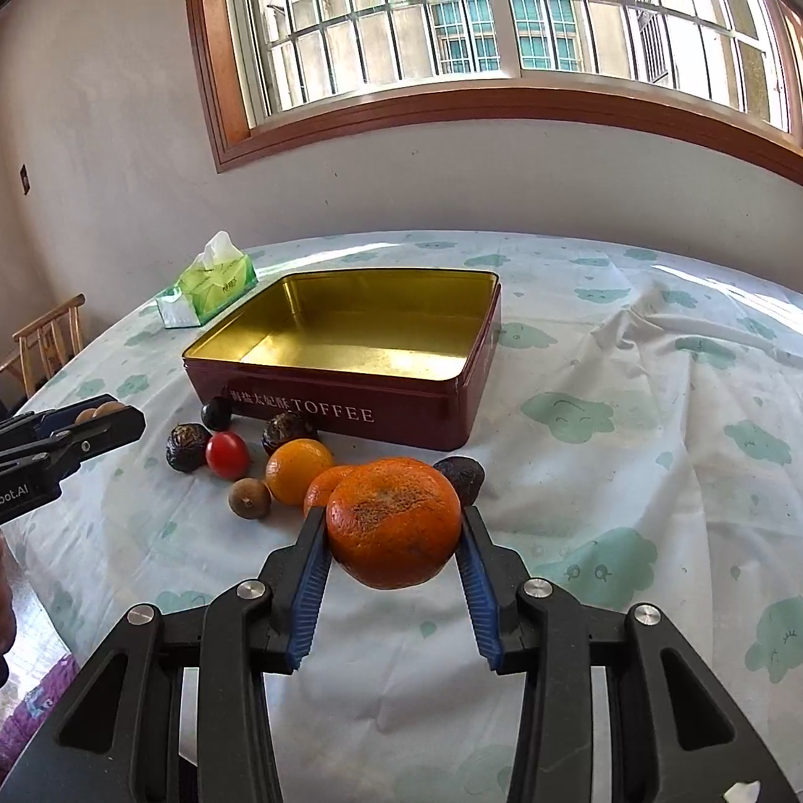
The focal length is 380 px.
Input: If the photo were rotated a quarter turn clockwise, would the red tomato near (227, 454) end up nearer the top or bottom?
1) top
2) bottom
Output: 1) top
Input: Assuming grippers parked at each side edge of the image and the closer one picks things up, will the right gripper pick up the red tomato near (227, 454)?
1) yes
2) no
Output: 2) no
